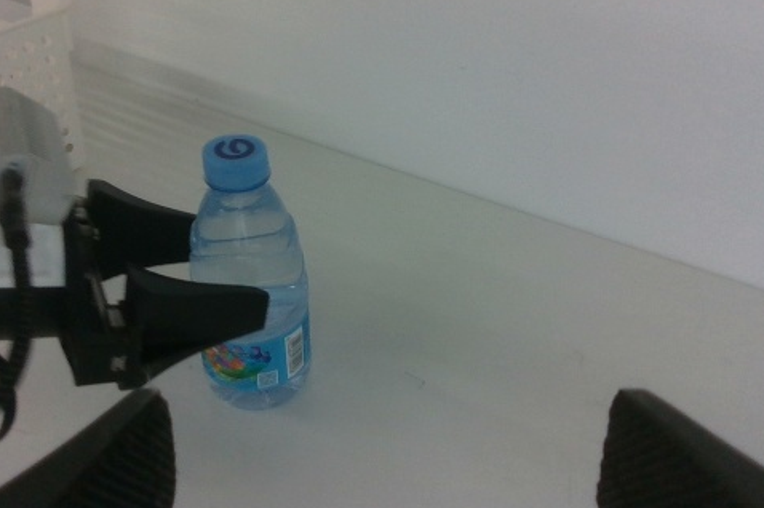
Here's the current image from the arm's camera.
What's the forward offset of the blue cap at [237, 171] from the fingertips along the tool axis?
The axial distance from the jaws to the blue cap at [237, 171] is 227 mm.
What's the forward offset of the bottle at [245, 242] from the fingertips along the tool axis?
The axial distance from the jaws to the bottle at [245, 242] is 236 mm.
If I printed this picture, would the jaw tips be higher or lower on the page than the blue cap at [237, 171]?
In the picture, the jaw tips appear lower than the blue cap at [237, 171].
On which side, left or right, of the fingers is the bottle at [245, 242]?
To bring the tool in line with the bottle at [245, 242], nudge it left.
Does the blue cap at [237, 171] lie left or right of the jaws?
With respect to the fingers, the blue cap at [237, 171] is located on the left.
